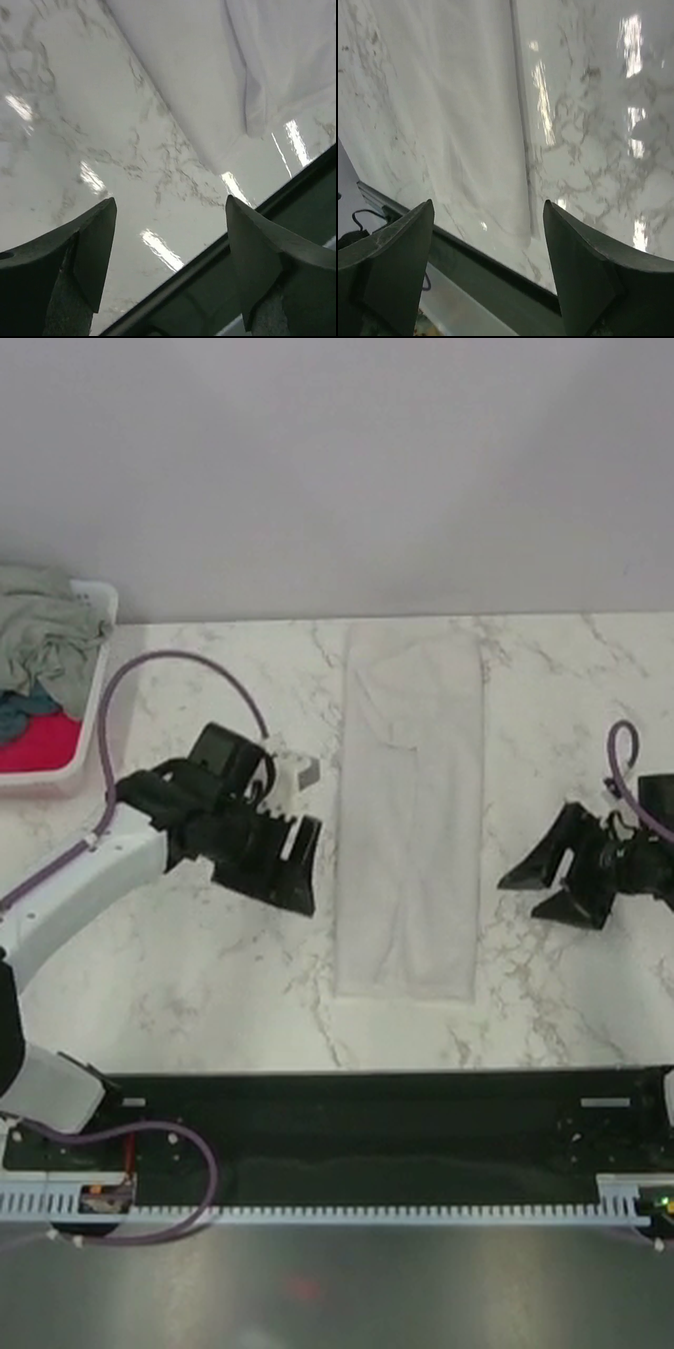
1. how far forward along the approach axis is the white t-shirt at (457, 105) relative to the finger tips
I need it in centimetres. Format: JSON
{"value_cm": 14.0}
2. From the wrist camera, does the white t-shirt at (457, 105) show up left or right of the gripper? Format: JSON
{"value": "left"}
